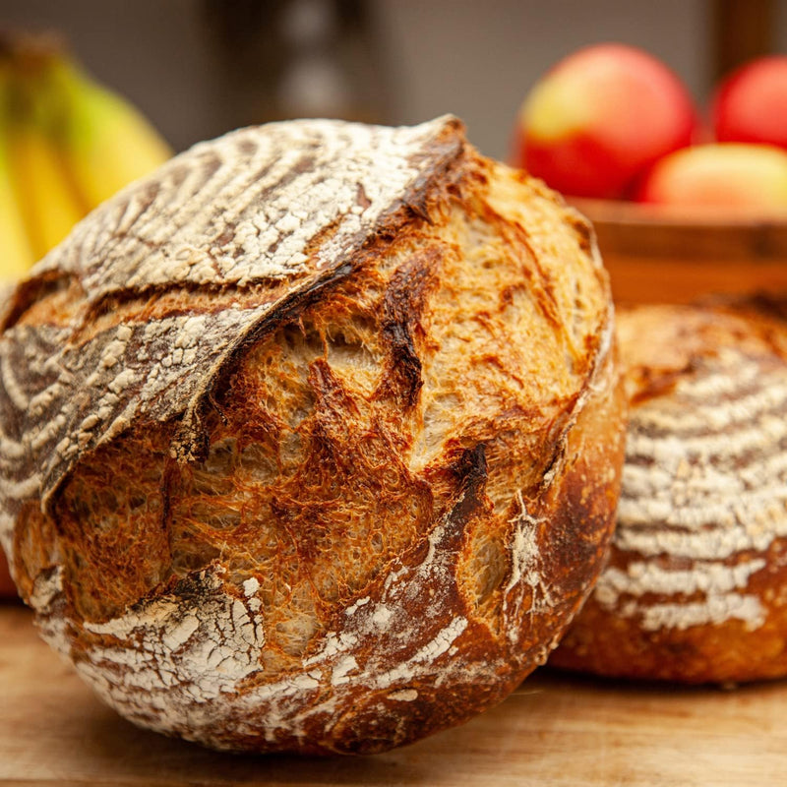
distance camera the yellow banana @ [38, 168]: 772 millimeters.
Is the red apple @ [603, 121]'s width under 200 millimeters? Yes.
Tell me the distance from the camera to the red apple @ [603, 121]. 677 millimeters.
